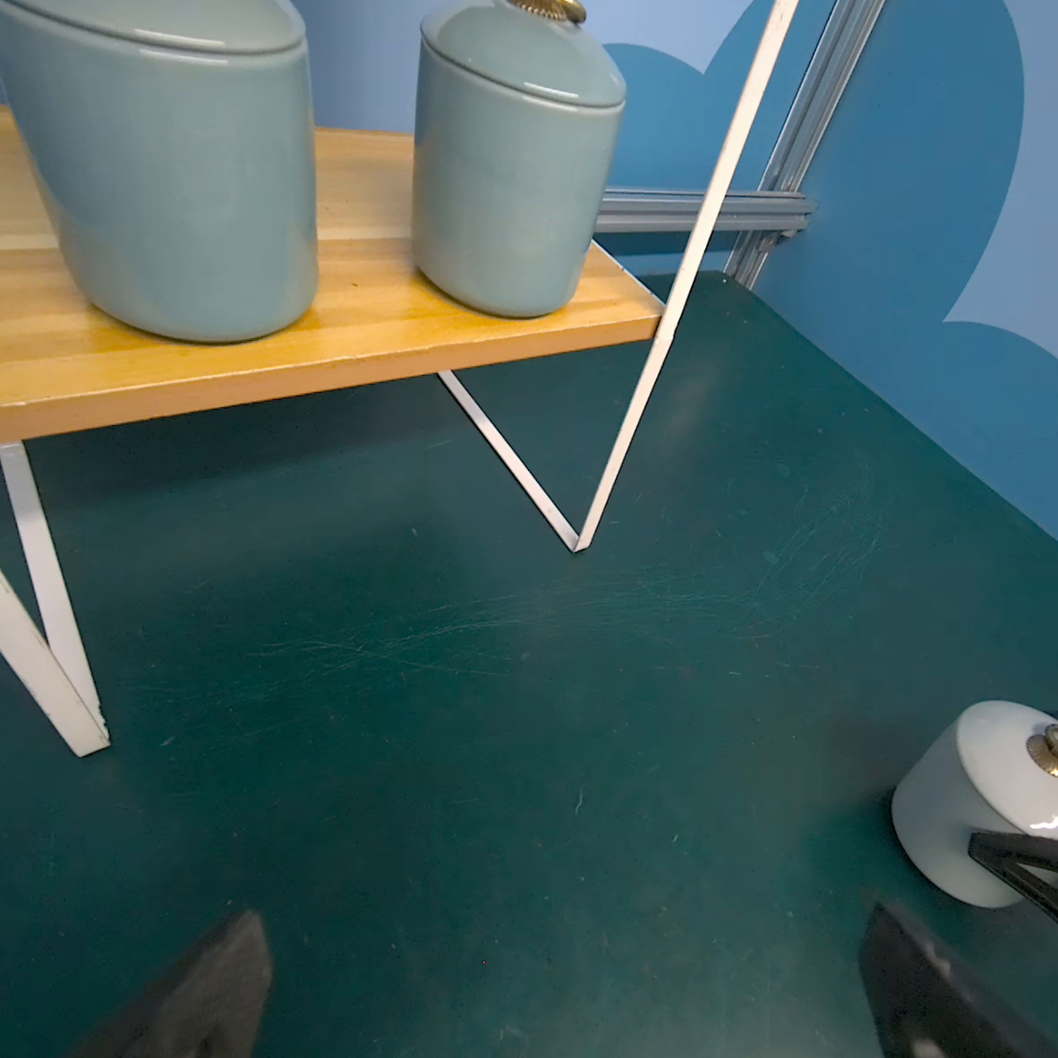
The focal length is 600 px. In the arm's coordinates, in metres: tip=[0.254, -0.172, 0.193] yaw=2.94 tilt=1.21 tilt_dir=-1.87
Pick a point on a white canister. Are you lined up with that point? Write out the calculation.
White canister: at (1011, 772)
Going straight down, the gripper lands at: (443, 1051)
Gap right in the image: about 0.246 m
Gap up in the image: about 0.099 m
Image right, in the arm's axes = (cos(yaw), sin(yaw)) = (cos(2.94), sin(2.94)) = (-0.980, 0.200)
Image up, in the arm's axes = (-sin(yaw), cos(yaw)) = (-0.200, -0.980)
Move = gap right * image right + gap up * image up = 0.246 * (-0.980, 0.200) + 0.099 * (-0.200, -0.980) = (-0.261, -0.048) m
New position = tip + move = (0.254, -0.172) + (-0.261, -0.048) = (-0.007, -0.220) m
Distance to move = sqrt((-0.261)^2 + (-0.048)^2) = 0.265 m
Lined up (within 0.02 m)? 0.265 >= 0.02, so no
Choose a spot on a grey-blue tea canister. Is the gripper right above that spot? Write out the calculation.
Grey-blue tea canister: at (157, 87)
Going straight down, the gripper lands at: (443, 1051)
Gap right in the image: about -0.110 m
Gap up in the image: about 0.150 m
Image right, in the arm's axes = (cos(yaw), sin(yaw)) = (cos(2.94), sin(2.94)) = (-0.980, 0.200)
Image up, in the arm's axes = (-sin(yaw), cos(yaw)) = (-0.200, -0.980)
Move = gap right * image right + gap up * image up = -0.110 * (-0.980, 0.200) + 0.150 * (-0.200, -0.980) = (0.078, -0.169) m
New position = tip + move = (0.254, -0.172) + (0.078, -0.169) = (0.332, -0.341) m
Distance to move = sqrt(0.078^2 + (-0.169)^2) = 0.186 m
Lined up (within 0.02 m)? 0.186 >= 0.02, so no
